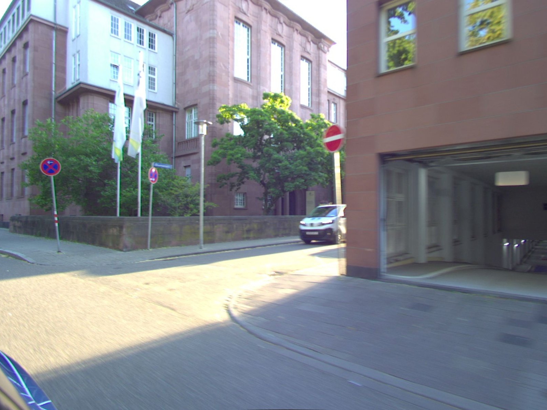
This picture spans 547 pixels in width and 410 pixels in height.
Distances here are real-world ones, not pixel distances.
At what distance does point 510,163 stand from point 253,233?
37.2 ft

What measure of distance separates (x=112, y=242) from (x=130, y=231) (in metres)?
0.94

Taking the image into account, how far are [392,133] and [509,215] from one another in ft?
69.6

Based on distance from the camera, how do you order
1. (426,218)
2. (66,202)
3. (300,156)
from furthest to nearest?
(66,202) → (300,156) → (426,218)

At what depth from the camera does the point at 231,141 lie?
2114 centimetres

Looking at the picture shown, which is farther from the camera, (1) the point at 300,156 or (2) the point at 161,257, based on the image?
(1) the point at 300,156

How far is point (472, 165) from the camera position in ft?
35.3

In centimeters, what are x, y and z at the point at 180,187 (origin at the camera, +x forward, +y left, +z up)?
(1833, 493, 93)

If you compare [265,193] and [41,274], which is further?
[265,193]

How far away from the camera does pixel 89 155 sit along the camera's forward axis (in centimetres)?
2055

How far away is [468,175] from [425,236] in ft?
18.8

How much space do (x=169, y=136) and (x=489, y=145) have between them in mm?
24989

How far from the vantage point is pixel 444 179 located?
1143 cm

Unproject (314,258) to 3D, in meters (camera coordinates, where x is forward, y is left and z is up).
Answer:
(11.19, -1.36, -1.72)

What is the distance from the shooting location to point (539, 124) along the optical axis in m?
4.96

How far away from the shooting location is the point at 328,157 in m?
22.2

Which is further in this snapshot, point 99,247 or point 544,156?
point 99,247

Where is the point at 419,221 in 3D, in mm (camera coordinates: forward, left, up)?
(9089, -3954, -427)

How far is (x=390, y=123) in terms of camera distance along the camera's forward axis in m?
6.51

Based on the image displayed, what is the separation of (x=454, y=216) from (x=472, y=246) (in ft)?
10.6

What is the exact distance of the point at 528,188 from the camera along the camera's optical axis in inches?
770

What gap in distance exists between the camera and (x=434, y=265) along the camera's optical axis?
881 cm

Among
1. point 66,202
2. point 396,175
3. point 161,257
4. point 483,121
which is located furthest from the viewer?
point 396,175
